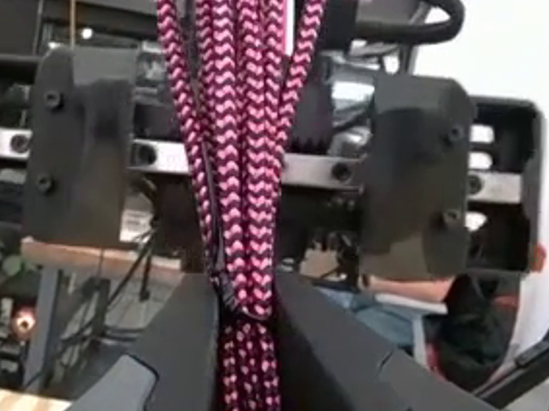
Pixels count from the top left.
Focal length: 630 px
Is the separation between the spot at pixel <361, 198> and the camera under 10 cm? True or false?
false
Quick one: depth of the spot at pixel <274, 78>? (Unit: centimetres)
10.5
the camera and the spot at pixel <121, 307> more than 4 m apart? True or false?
false
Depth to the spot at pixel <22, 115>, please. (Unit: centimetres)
20.1
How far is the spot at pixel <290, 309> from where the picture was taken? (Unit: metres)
0.091
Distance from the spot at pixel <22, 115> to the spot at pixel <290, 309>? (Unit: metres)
0.147
